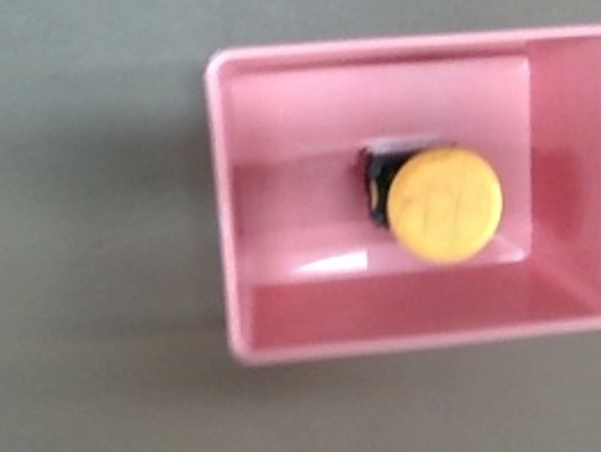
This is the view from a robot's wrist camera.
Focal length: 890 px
Pushing it away from the image centre, which direction does the yellow button at (443, 207) go: left or right?
a. left b. right
-> b
A card covers exactly one half of the image, right or left. Which half must it be if the yellow button at (443, 207) is hidden?
a. right b. left
-> a
